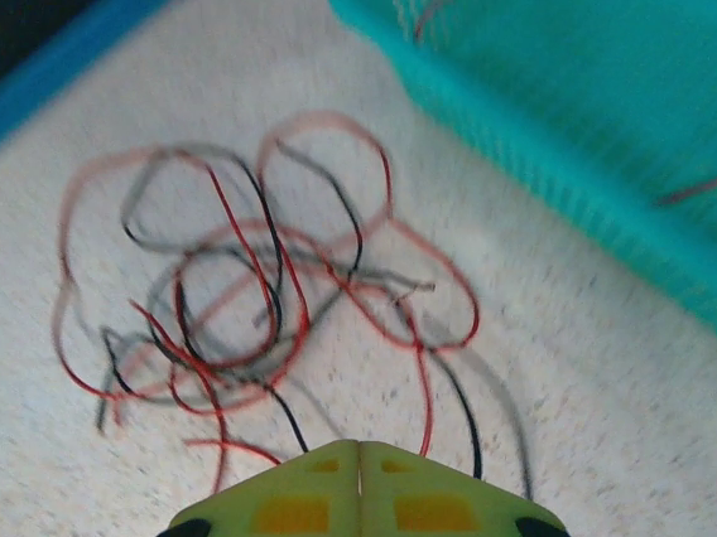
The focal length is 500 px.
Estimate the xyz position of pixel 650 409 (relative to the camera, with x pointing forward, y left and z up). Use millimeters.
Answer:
(275, -165, -79)

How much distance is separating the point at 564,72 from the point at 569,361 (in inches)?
8.11

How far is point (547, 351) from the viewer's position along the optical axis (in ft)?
0.971

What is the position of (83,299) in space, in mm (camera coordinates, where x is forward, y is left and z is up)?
(365, 205, -23)

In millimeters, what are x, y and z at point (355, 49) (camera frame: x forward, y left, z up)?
(401, 3, 176)

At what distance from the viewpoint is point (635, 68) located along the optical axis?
346 mm

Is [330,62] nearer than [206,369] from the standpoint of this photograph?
No

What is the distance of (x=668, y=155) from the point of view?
1.053 ft

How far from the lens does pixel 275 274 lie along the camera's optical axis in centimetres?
34.2

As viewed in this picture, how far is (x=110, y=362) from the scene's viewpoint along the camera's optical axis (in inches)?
13.48

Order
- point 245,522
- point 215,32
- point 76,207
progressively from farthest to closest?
1. point 215,32
2. point 76,207
3. point 245,522

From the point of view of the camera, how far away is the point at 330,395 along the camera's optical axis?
309 millimetres

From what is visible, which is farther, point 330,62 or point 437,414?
point 330,62

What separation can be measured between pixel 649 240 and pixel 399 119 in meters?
0.212

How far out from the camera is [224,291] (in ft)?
1.136

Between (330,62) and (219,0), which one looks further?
(219,0)

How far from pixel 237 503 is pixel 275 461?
0.251m

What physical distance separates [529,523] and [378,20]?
0.878 ft

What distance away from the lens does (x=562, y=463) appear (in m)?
0.274

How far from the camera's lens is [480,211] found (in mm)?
334

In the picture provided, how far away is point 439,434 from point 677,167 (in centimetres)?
22.7

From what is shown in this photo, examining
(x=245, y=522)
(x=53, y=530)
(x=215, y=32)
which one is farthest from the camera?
(x=215, y=32)

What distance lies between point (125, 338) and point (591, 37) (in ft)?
1.307
